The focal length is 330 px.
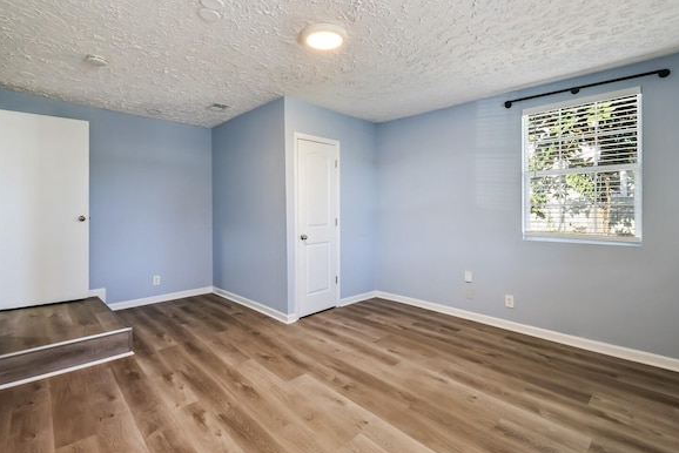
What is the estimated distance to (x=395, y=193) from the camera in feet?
14.6

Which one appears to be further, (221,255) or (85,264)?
(221,255)

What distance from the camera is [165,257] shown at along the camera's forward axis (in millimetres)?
4446

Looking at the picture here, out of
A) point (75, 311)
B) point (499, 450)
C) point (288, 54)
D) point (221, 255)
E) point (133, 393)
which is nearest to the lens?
point (499, 450)

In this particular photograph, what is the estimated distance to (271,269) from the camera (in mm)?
3822

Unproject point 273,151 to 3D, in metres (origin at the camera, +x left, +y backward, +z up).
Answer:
(0.75, -3.73, 0.84)

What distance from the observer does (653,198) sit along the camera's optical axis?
267 cm

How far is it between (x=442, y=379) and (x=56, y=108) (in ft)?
15.4

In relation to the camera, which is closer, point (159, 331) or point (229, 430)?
point (229, 430)

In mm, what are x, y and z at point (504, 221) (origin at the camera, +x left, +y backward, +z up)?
(-1711, -3485, 54)

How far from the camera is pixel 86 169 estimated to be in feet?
11.8

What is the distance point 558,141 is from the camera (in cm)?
316

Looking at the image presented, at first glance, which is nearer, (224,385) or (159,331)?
(224,385)

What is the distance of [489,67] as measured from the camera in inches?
112

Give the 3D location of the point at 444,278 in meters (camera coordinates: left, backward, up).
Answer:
(-1.24, -3.95, -0.62)

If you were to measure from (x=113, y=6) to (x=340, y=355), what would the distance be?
287 centimetres

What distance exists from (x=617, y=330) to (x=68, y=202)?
5.38 metres

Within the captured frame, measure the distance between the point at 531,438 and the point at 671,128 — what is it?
8.39ft

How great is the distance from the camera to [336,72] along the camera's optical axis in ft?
9.56

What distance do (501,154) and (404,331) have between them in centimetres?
208

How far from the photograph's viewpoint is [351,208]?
14.4 feet

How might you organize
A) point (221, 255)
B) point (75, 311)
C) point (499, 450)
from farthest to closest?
point (221, 255), point (75, 311), point (499, 450)

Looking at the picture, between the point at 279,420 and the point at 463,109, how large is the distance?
3.51 meters
